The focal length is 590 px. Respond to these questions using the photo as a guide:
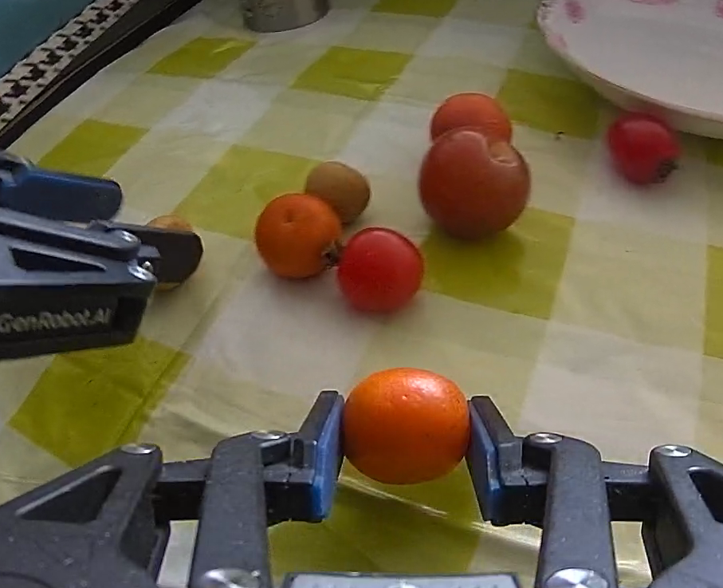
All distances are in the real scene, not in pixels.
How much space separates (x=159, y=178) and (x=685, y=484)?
262 mm

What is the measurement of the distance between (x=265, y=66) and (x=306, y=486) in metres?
0.302

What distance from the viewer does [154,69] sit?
1.175 feet

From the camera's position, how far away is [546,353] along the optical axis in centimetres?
19.1

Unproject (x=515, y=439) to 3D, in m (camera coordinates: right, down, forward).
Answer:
(0.029, 0.028, 0.109)

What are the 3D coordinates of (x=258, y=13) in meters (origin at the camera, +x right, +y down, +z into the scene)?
(-0.073, -0.191, 0.373)

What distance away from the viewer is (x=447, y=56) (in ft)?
1.075

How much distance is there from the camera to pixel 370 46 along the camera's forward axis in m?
0.345

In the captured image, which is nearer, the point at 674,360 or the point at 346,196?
the point at 674,360

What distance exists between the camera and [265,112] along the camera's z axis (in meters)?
0.306

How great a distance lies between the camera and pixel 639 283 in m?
0.204

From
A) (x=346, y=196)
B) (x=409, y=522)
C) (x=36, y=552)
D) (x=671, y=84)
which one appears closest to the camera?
(x=36, y=552)

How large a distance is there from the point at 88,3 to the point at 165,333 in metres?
0.282

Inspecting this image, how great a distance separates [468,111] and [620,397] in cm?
13.1

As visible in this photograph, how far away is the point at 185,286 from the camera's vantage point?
0.227 m

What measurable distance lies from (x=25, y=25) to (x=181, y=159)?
0.521 ft

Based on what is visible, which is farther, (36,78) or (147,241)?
(36,78)

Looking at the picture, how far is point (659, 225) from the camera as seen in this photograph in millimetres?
222

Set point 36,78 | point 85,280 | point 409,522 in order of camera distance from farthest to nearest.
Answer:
1. point 36,78
2. point 409,522
3. point 85,280

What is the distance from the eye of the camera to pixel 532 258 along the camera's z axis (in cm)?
21.9

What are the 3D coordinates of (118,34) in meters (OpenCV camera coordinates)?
(-0.185, -0.191, 0.388)

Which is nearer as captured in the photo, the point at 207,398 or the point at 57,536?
the point at 57,536

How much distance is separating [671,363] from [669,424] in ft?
0.078
